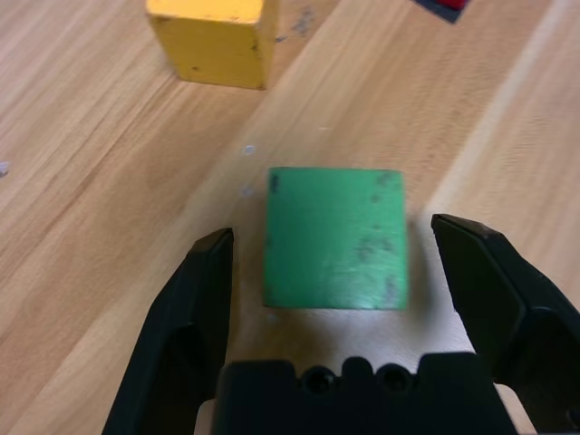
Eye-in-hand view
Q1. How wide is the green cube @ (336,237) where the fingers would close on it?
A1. Roughly 4.2cm.

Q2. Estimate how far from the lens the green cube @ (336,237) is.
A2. Roughly 10.8cm.

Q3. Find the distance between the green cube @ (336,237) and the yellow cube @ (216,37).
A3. Roughly 8.1cm.

